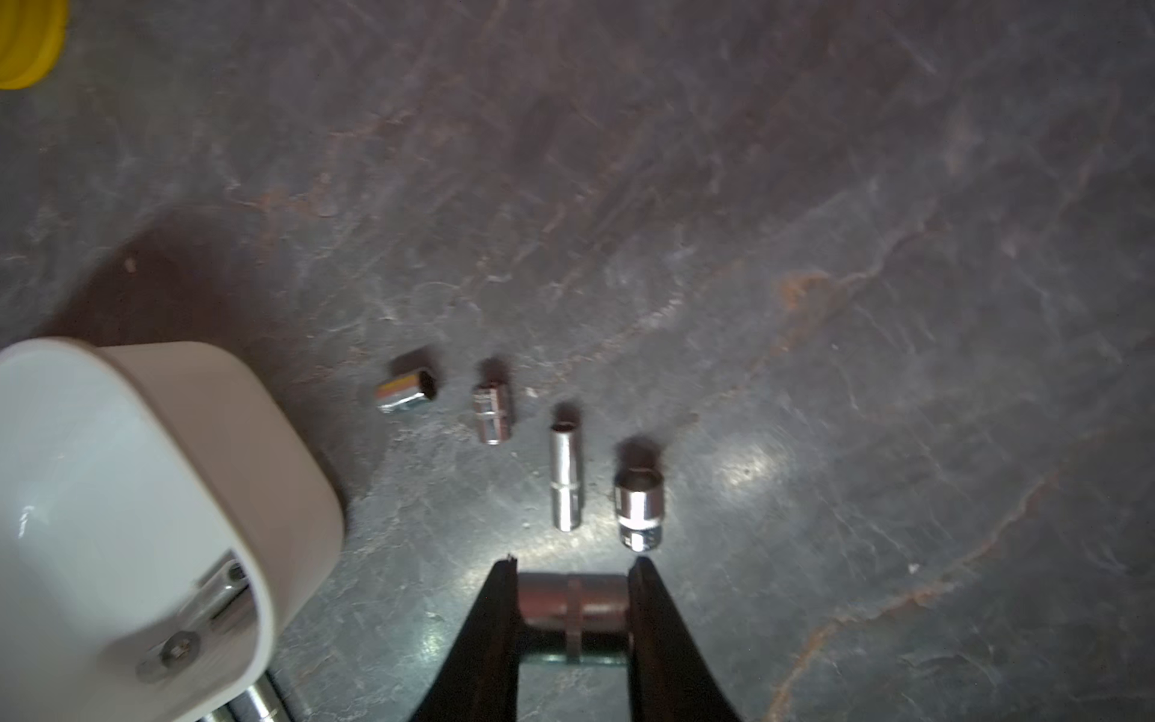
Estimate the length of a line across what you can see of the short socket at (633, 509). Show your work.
True size ≈ 2.2 cm
Opposite edges: (615, 509), (663, 509)
Size in the image = 663 − 615 = 48 px
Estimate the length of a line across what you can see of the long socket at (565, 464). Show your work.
True size ≈ 5.1 cm
Opposite edges: (565, 421), (567, 531)
Size in the image = √((567 − 565)² + (531 − 421)²) = 110 px
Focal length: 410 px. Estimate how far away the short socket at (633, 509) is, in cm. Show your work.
Depth = focal length × true size ÷ size in the image = 410 × 2.2 ÷ 48 = 18.8 cm
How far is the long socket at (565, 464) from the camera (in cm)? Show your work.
Depth = focal length × true size ÷ size in the image = 410 × 5.1 ÷ 110 = 19.0 cm
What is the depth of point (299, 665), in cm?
25.4
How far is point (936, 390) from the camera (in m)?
0.176
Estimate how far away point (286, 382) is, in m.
0.222
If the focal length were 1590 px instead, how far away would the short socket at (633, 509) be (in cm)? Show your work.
Depth = focal length × true size ÷ size in the image = 1590 × 2.2 ÷ 48 = 72.9 cm
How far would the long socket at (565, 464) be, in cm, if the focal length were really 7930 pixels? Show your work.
Depth = focal length × true size ÷ size in the image = 7930 × 5.1 ÷ 110 = 367.7 cm
